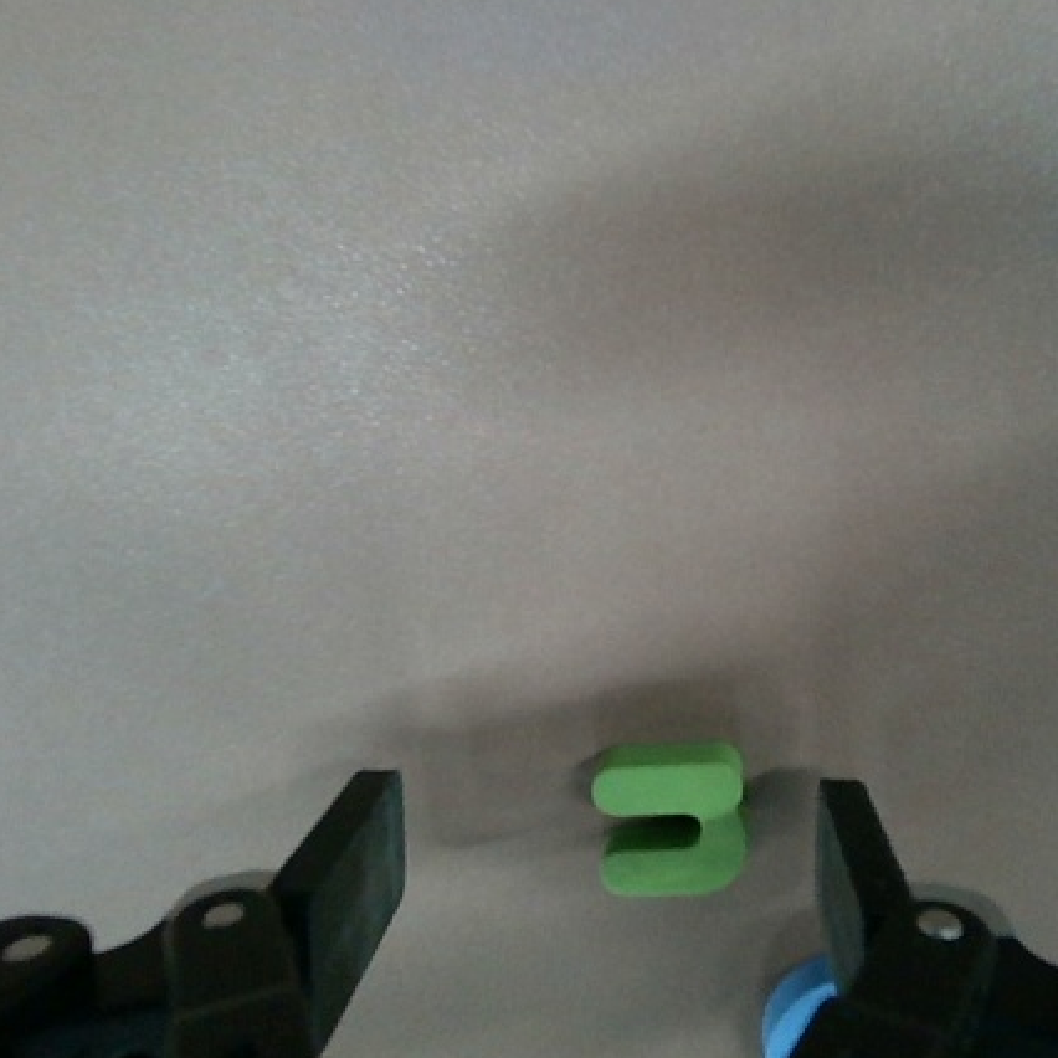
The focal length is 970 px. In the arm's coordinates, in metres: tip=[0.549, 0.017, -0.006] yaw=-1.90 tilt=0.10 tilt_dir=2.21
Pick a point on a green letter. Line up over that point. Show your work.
Green letter: at (671, 818)
Spot straight below the gripper: (608, 843)
Offset right in the image ≈ 0.011 m
Offset up in the image ≈ 0.005 m
Image right, in the arm's axes = (cos(yaw), sin(yaw)) = (cos(-1.90), sin(-1.90)) = (-0.323, -0.946)
Image up, in the arm's axes = (-sin(yaw), cos(yaw)) = (0.946, -0.323)
Move = offset right × image right + offset up × image up = 0.011 × (-0.323, -0.946) + 0.005 × (0.946, -0.323) = (0.001, -0.012) m
New position = tip + move = (0.549, 0.017) + (0.001, -0.012) = (0.550, 0.005) m
Distance to move = √(0.001² + (-0.012)²) = 0.012 m
Lined up already (within 0.02 m)? 0.012 < 0.02, so yes
